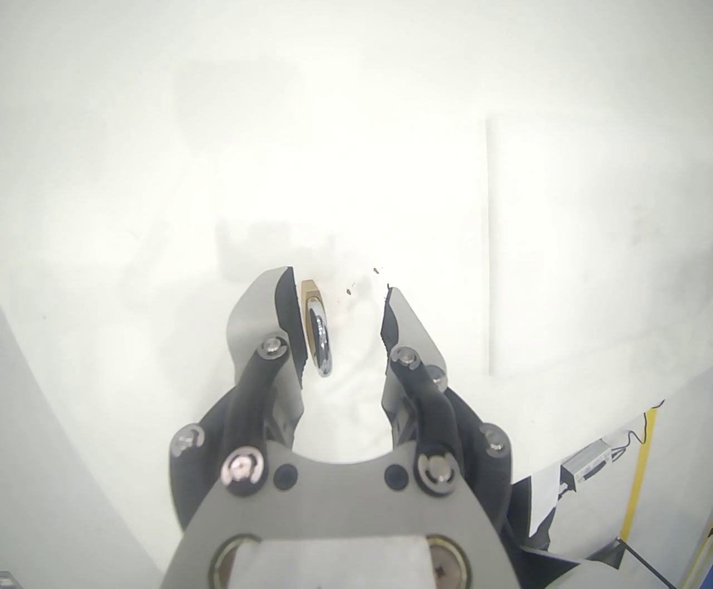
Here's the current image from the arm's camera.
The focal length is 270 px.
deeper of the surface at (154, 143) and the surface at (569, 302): the surface at (569, 302)
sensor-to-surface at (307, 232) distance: 0.167m
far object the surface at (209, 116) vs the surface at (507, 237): the surface at (507, 237)
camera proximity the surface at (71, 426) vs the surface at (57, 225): the surface at (57, 225)
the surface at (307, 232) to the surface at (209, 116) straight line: 0.083m
